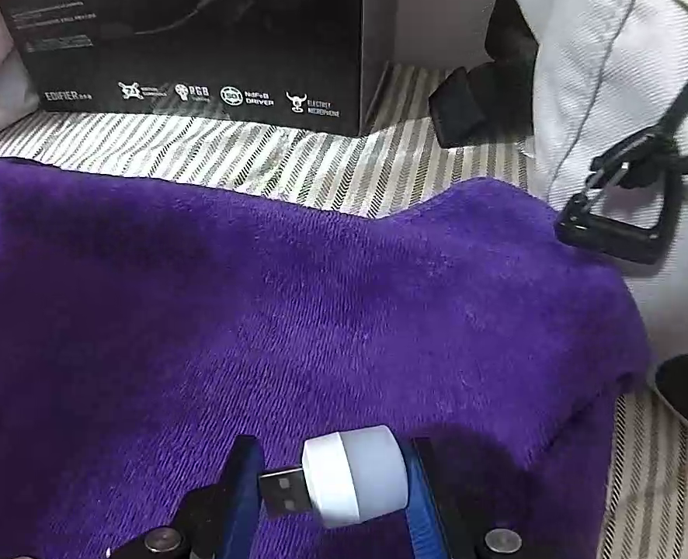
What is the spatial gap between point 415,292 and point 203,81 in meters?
0.156

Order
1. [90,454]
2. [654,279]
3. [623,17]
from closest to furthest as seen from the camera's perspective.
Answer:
[623,17]
[654,279]
[90,454]

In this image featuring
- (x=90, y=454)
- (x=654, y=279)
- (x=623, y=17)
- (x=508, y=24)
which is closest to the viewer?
(x=623, y=17)

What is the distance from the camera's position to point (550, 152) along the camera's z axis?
0.137 meters

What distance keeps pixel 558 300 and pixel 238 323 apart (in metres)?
0.105

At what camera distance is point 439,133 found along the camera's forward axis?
23.1 centimetres

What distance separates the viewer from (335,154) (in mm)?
225

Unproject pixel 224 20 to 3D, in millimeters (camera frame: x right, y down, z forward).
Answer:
(-52, -117, 186)

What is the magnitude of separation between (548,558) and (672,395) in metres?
0.100

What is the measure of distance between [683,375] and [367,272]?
10.8 cm

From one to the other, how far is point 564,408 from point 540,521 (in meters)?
0.033

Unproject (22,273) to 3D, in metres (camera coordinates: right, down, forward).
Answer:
(-0.142, -0.006, 0.177)

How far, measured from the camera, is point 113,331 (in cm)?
16.2

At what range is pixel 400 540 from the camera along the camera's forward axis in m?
0.123

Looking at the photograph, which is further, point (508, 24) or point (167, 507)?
point (508, 24)

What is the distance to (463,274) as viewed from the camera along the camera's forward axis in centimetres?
14.2

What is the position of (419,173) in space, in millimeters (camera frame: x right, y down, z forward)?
(35, -50, 217)

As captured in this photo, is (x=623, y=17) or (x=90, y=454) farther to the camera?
(x=90, y=454)

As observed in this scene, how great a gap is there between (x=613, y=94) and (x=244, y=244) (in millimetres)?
122

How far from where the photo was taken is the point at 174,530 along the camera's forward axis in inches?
2.80

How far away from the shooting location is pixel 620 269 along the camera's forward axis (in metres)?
0.123

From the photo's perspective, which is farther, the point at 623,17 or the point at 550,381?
the point at 550,381

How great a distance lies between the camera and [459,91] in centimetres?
22.4
